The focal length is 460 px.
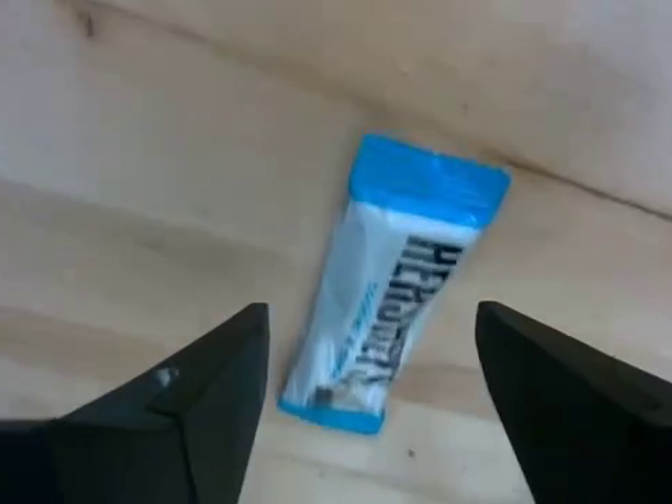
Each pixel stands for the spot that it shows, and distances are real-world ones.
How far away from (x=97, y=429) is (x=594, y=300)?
0.401 ft

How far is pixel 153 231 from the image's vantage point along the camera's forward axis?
0.379ft

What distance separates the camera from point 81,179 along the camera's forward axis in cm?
10.8

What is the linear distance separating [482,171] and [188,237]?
0.073 m

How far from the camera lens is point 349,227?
0.107m

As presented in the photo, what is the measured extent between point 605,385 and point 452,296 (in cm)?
5.8

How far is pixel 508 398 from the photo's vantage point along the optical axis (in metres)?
0.091

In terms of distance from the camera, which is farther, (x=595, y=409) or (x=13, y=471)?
(x=595, y=409)

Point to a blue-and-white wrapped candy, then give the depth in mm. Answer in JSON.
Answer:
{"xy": [385, 329], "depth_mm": 120}

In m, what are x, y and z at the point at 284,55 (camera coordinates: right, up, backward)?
(-0.010, 0.039, -0.089)

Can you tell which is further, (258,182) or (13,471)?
(258,182)

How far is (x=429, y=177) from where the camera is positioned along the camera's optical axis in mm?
98

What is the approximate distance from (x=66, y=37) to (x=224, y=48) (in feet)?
0.103

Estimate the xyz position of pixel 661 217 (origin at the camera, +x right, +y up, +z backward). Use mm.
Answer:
(77, 8, -106)

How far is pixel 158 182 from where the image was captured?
107mm

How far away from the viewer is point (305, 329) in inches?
5.22

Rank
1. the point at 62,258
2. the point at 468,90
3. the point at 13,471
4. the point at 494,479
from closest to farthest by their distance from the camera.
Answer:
the point at 13,471, the point at 468,90, the point at 62,258, the point at 494,479

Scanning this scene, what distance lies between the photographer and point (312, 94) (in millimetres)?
93
